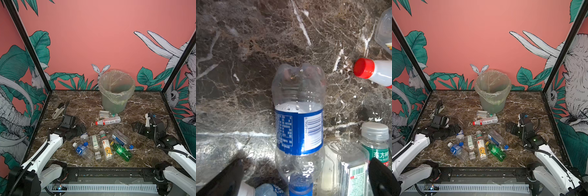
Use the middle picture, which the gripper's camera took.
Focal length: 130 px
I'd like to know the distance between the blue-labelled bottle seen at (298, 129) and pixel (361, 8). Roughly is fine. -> 9 inches
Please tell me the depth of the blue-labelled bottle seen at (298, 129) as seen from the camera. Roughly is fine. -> 5 inches
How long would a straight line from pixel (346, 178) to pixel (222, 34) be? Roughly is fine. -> 9 inches
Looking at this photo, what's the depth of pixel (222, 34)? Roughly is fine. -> 6 inches
